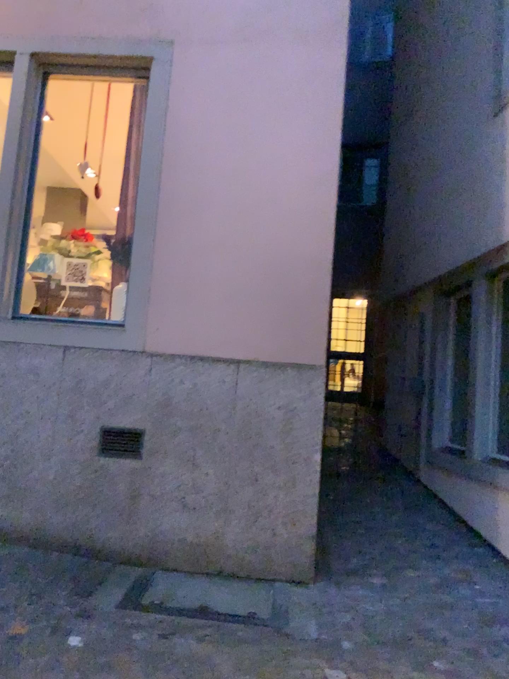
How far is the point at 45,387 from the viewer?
3.90 meters

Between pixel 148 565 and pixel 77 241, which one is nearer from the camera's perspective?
pixel 148 565

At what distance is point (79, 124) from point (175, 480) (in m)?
2.95

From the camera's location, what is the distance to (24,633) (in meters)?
2.58

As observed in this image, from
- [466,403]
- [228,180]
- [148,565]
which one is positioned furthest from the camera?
[466,403]

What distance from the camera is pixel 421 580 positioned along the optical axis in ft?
12.0

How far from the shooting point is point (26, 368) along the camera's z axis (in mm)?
3934

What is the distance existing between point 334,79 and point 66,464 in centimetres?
336

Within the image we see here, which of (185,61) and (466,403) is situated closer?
(185,61)

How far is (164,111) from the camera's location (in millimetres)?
4129

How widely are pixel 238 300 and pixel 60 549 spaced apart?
2053 mm

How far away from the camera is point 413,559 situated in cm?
399

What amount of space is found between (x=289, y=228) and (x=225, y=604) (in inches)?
96.8

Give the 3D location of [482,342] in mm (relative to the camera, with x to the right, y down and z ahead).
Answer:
(1917, 84, 4691)

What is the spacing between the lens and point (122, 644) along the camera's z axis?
2576 mm

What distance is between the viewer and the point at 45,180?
14.7ft

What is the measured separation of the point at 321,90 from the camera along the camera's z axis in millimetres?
4113

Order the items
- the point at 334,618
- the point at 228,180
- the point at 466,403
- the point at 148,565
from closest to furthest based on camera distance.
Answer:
the point at 334,618, the point at 148,565, the point at 228,180, the point at 466,403

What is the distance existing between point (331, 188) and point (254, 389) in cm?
154

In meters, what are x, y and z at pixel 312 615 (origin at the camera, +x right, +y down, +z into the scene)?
(0.33, 1.59, 3.14)

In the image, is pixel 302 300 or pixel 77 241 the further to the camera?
pixel 77 241

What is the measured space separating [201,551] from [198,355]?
1299 millimetres

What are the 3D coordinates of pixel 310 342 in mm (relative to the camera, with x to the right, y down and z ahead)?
(393, 69, 3883)
